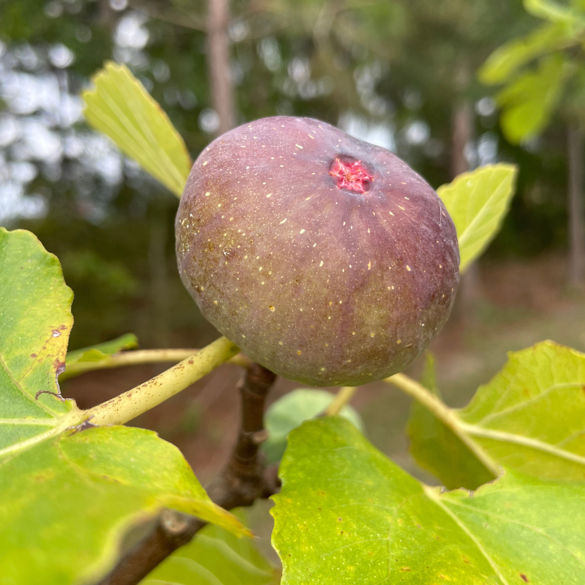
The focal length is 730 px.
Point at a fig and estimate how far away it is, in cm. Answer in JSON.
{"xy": [316, 252], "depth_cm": 11.0}
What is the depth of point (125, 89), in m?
0.145
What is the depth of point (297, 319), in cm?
11.1
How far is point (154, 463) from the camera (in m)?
0.103
